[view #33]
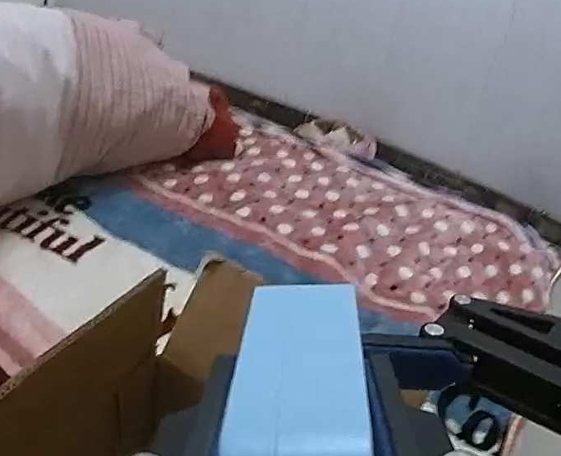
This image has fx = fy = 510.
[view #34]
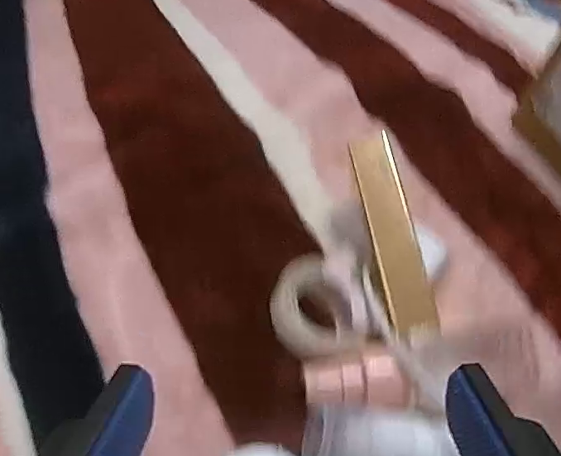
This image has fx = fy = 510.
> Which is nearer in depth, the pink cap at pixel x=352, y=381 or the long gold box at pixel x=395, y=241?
The pink cap.
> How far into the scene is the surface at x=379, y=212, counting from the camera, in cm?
Around 20.7 centimeters.
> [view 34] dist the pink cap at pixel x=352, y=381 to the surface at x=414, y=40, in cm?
Around 31.0 centimeters.
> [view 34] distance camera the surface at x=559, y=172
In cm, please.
Around 29.4 centimeters.
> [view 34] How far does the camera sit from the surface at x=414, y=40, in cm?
Around 38.4 centimeters.
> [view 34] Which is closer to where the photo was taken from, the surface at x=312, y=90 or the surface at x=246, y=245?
The surface at x=246, y=245.
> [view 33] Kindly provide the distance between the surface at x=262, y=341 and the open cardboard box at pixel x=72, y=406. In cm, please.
Around 15.5 centimeters.
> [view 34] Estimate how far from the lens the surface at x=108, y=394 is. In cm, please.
Around 10.3 centimeters.
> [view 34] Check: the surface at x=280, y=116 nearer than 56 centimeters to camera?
Yes.
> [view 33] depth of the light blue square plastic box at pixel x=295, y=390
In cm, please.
Around 9.9 centimeters.
